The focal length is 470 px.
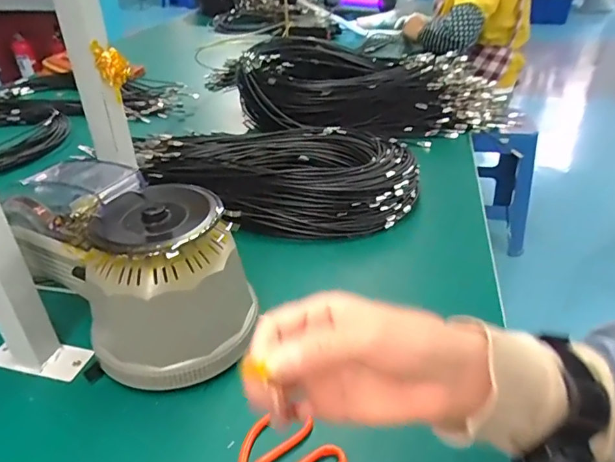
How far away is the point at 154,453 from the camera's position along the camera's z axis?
0.38 m

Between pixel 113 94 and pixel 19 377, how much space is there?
0.30 m

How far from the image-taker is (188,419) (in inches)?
15.98

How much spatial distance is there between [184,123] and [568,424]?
97.6 cm

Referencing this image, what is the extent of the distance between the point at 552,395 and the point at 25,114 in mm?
1146

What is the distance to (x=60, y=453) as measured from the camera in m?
0.39

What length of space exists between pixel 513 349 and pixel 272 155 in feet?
1.94

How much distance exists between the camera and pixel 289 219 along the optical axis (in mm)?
636

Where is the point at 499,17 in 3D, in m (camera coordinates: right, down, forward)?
(0.592, -0.656, 1.463)

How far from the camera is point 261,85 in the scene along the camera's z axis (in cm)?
91.6

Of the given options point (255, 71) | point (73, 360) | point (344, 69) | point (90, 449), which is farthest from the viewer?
point (344, 69)

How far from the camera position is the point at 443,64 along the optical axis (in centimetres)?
97.8

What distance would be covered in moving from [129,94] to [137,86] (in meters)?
0.06

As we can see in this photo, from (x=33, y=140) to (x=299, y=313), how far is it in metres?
0.84

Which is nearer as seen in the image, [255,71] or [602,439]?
[602,439]

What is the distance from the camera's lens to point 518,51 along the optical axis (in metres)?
1.54

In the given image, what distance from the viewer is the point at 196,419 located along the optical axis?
40.5 centimetres

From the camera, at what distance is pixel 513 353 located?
0.28 meters

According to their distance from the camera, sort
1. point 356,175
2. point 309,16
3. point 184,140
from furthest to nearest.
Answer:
point 309,16, point 184,140, point 356,175

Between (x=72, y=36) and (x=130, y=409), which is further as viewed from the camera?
(x=72, y=36)

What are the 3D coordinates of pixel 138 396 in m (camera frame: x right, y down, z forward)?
(-0.152, 0.149, 0.425)

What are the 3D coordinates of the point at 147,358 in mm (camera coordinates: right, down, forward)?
(-142, 113, 420)

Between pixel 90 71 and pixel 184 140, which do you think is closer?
pixel 90 71
